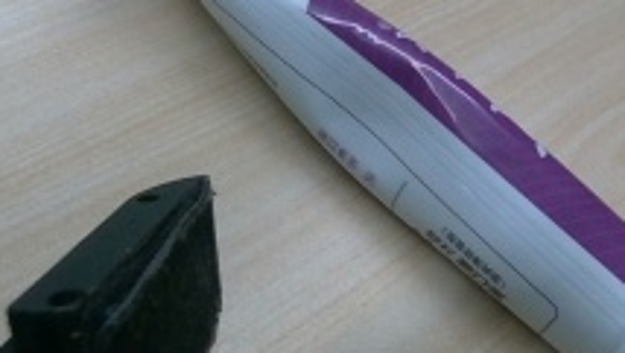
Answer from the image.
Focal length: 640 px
- Guess how far the spot at pixel (454, 287) is from the lens.
- 150 millimetres
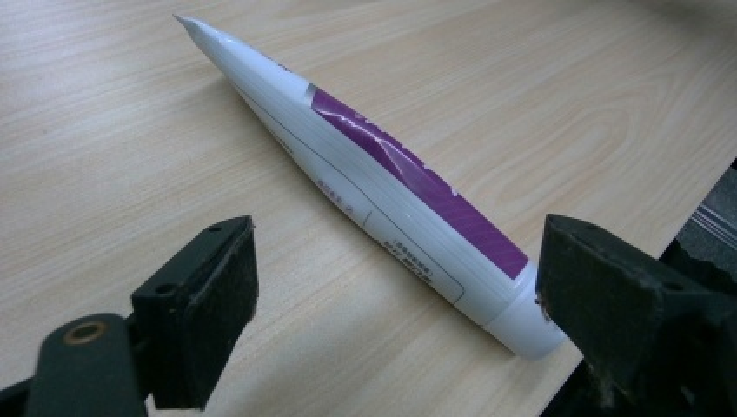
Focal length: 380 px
- Guess how far the spot at pixel (657, 26) is from the lens.
- 316 millimetres
